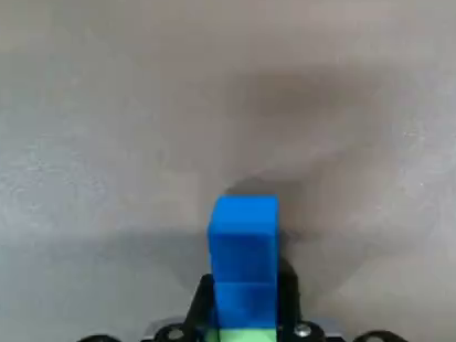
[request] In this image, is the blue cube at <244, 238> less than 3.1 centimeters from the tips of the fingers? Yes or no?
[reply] no
